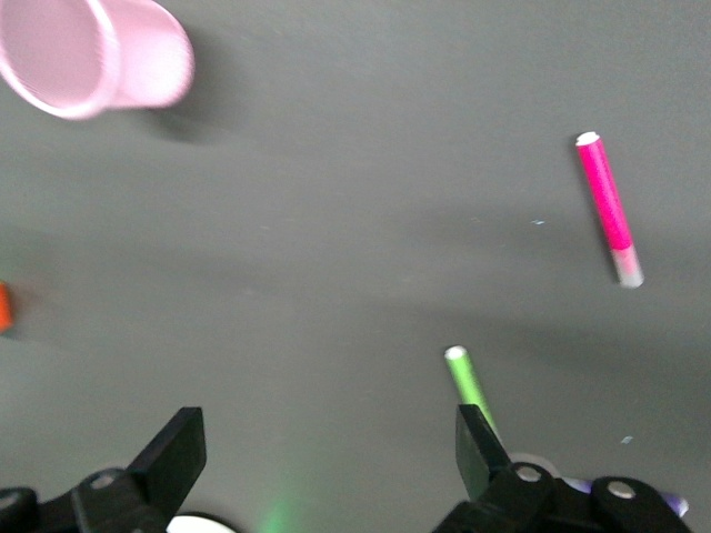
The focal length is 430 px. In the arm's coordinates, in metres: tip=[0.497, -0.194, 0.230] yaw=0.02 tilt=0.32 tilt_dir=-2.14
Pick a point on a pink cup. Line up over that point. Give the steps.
Pink cup: pixel (90, 50)
Spot straight below the gripper: (395, 248)
Gap right in the image ≈ -0.249 m
Gap up in the image ≈ 0.167 m
Image right, in the arm's axes = (cos(yaw), sin(yaw)) = (cos(0.02), sin(0.02)) = (1.000, 0.020)
Image up, in the arm's axes = (-sin(yaw), cos(yaw)) = (-0.020, 1.000)
Move = gap right * image right + gap up * image up = -0.249 * (1.000, 0.020) + 0.167 * (-0.020, 1.000) = (-0.252, 0.162) m
Target = tip + move = (0.497, -0.194) + (-0.252, 0.162) = (0.245, -0.032) m
Distance to move = sqrt((-0.252)^2 + 0.162^2) = 0.300 m
Lined up to begin with (within 0.02 m)? 0.300 >= 0.02, so no
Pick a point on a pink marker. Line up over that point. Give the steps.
Pink marker: pixel (607, 205)
Spot straight below the gripper: (395, 248)
Gap right in the image ≈ 0.166 m
Gap up in the image ≈ 0.044 m
Image right, in the arm's axes = (cos(yaw), sin(yaw)) = (cos(0.02), sin(0.02)) = (1.000, 0.020)
Image up, in the arm's axes = (-sin(yaw), cos(yaw)) = (-0.020, 1.000)
Move = gap right * image right + gap up * image up = 0.166 * (1.000, 0.020) + 0.044 * (-0.020, 1.000) = (0.165, 0.047) m
Target = tip + move = (0.497, -0.194) + (0.165, 0.047) = (0.662, -0.147) m
Distance to move = sqrt(0.165^2 + 0.047^2) = 0.172 m
Lined up to begin with (within 0.02 m)? 0.172 >= 0.02, so no
